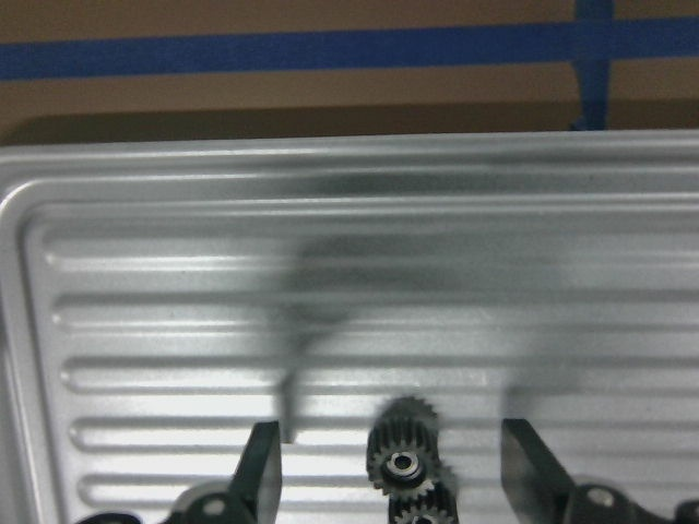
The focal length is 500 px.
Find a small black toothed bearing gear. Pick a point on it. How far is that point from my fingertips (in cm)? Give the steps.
Where the fingertips would meet: pixel (390, 448), depth ~ 16.0 cm
Small black toothed bearing gear: pixel (401, 448), depth ~ 14.4 cm
Ahead = object depth - fingertip depth = 14.4 - 16.0 = -1.6 cm
Right of the fingertips ~ 0.2 cm
Down from the fingertips ~ -0.6 cm
Distance = sqrt(ahead**2 + right**2 + down**2) = sqrt((-1.6)**2 + 0.2**2 + (-0.6)**2) = 1.7 cm
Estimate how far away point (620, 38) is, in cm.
13.4
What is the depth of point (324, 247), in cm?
14.7
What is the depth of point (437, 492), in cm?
15.1
